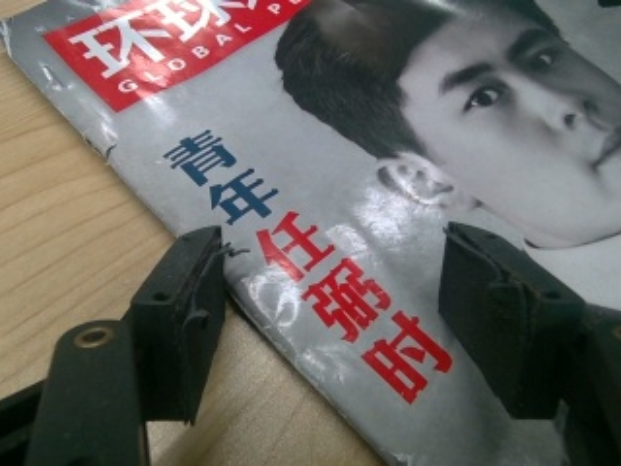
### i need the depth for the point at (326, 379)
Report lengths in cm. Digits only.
9.6

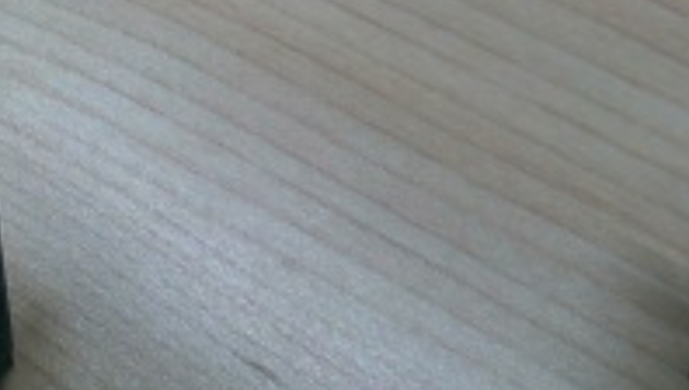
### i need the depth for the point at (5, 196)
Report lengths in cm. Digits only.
10.5

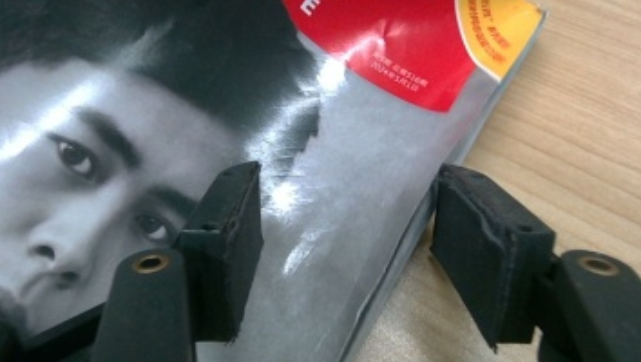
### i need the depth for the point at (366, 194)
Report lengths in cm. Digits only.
9.9

